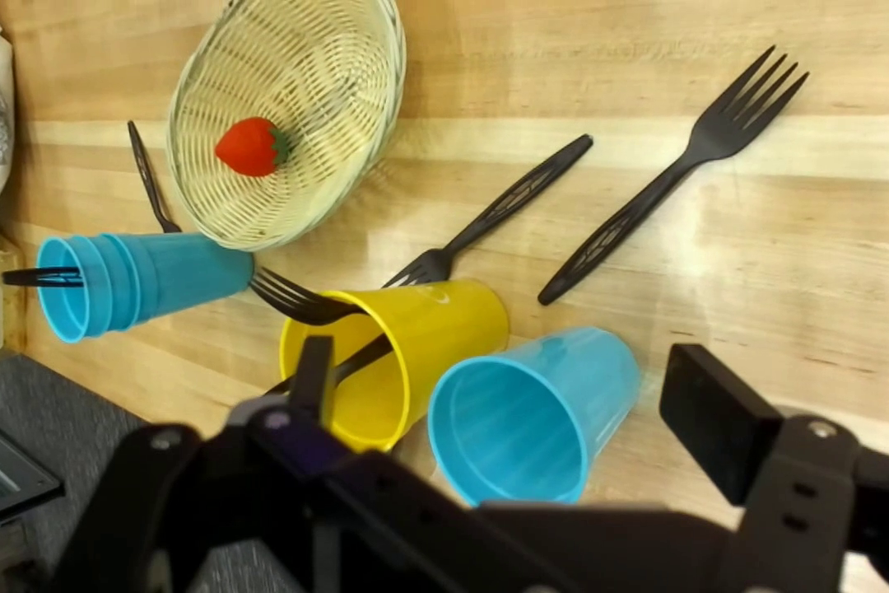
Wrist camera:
The depth of the tabletop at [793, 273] is 29 centimetres.
The width across the strawberry works out to 5 centimetres.
Between the upright blue cup at [592, 379] and the yellow cup at [452, 329], the one more in the foreground is the upright blue cup.
